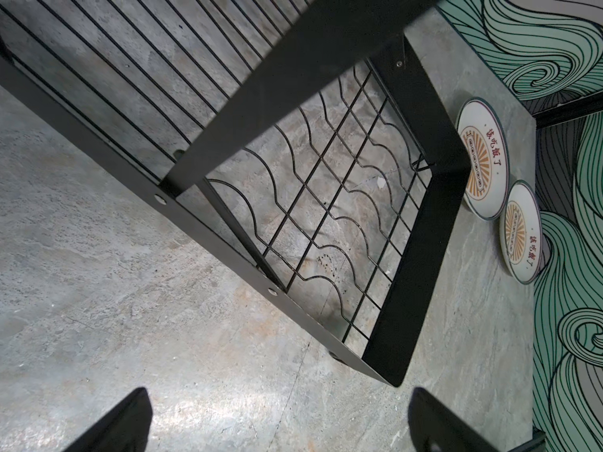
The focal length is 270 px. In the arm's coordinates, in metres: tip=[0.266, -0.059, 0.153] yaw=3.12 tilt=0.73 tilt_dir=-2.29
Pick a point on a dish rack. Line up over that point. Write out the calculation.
Dish rack: pixel (214, 122)
Where the gripper would land: (187, 323)
Error right in the picture ≈ -0.025 m (measured in the arm's xy plane; from this camera angle, the point appears right of the landing spot)
Error up in the picture ≈ 0.086 m
Picture right, in the arm's axes = (cos(yaw), sin(yaw)) = (cos(3.12), sin(3.12)) = (-1.000, 0.022)
Picture up, in the arm's axes = (-sin(yaw), cos(yaw)) = (-0.022, -1.000)
Move = error right × picture right + error up × picture up = -0.025 × (-1.000, 0.022) + 0.086 × (-0.022, -1.000) = (0.023, -0.087) m
Target = tip + move = (0.266, -0.059) + (0.023, -0.087) = (0.289, -0.146) m
Length of the move = √(0.023² + (-0.087)²) = 0.090 m
Lined up before moving (within 0.02 m)? 0.090 ≥ 0.02, so no
